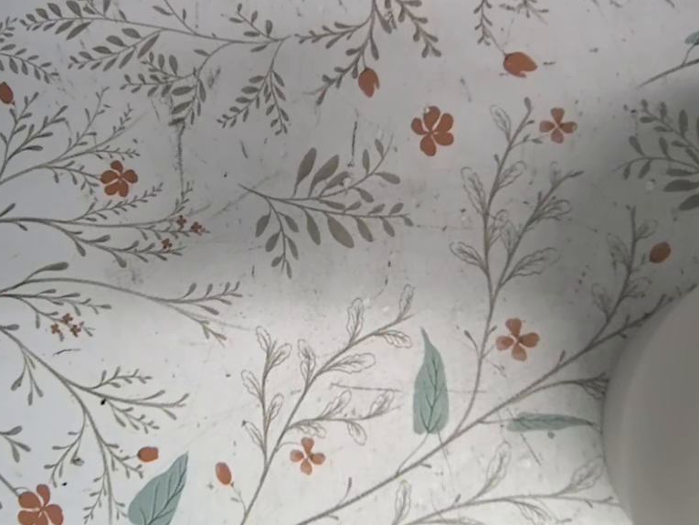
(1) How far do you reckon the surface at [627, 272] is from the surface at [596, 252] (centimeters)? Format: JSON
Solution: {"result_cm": 1.2}
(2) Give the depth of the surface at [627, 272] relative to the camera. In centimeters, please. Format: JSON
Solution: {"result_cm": 23.0}
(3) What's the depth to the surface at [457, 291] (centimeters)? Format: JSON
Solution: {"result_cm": 23.5}
